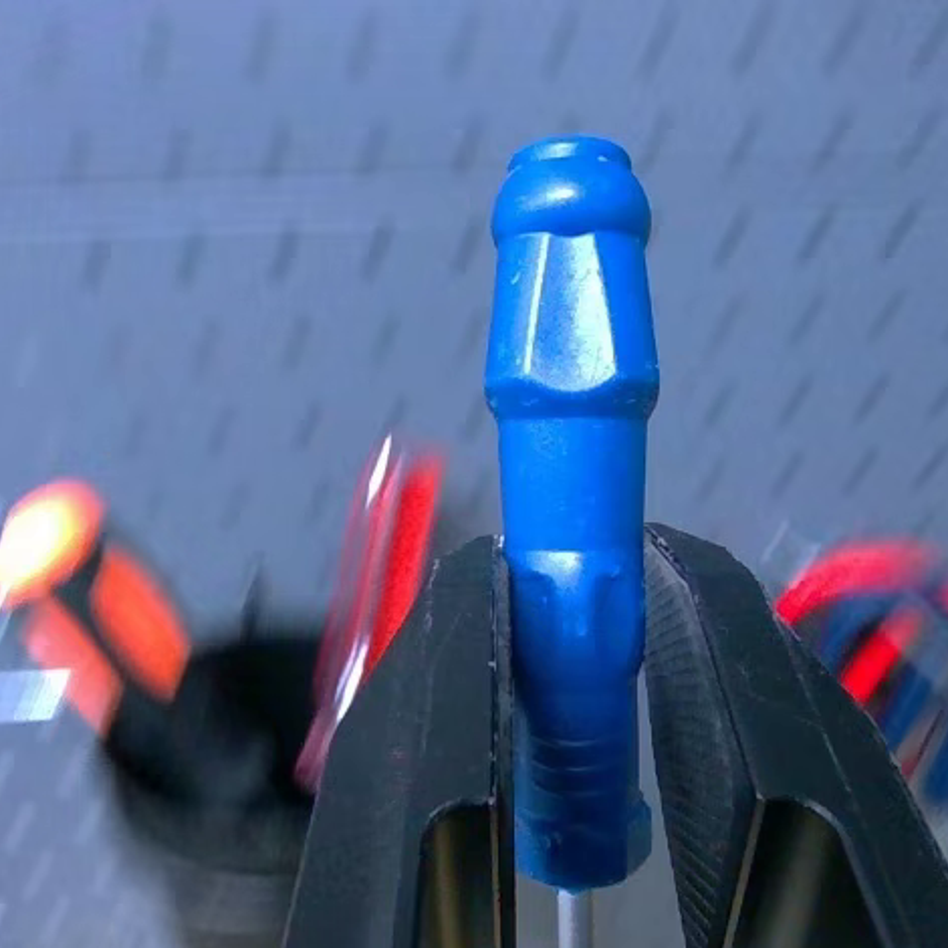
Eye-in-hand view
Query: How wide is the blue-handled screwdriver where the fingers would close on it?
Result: 1.6 cm wide.
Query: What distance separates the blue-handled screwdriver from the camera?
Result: It's 9.0 cm away.
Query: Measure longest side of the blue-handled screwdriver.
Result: around 9.4 cm
